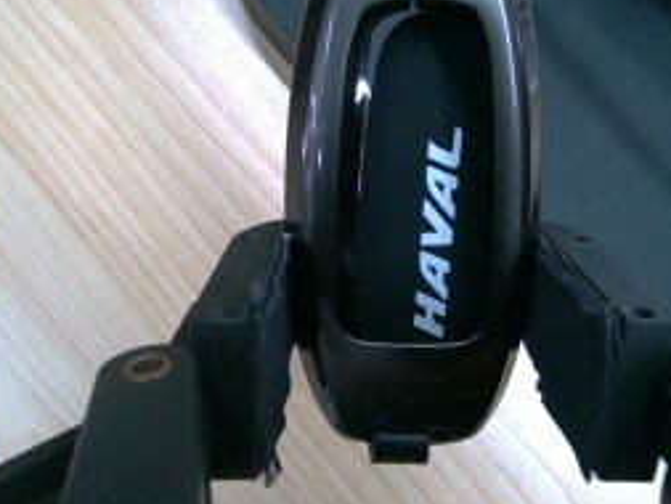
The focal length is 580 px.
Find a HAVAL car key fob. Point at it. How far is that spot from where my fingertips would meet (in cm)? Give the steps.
Where the fingertips would meet: at (405, 266), depth ≈ 11.2 cm
HAVAL car key fob: at (412, 152), depth ≈ 8.9 cm
Ahead = object depth − fingertip depth = 8.9 − 11.2 = -2.3 cm
Right of the fingertips ≈ -0.1 cm
Down from the fingertips ≈ -1.9 cm
Distance = √(ahead² + right² + down²) = √((-2.3)² + (-0.1)² + (-1.9)²) = 3.0 cm
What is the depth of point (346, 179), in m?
0.089
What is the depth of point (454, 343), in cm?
9.1
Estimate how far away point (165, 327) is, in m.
0.218
